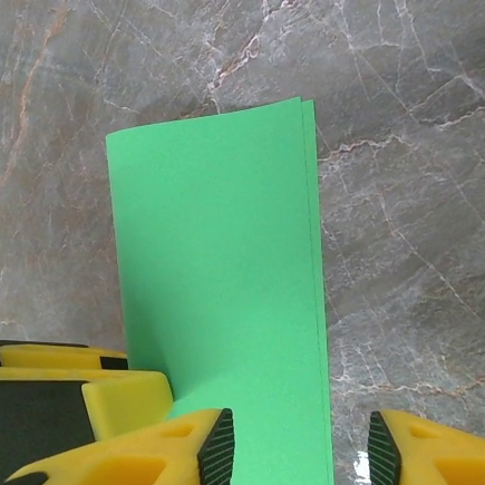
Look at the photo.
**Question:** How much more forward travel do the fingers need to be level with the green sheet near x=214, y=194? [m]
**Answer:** 0.082

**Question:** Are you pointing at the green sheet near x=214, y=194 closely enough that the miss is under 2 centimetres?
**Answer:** no

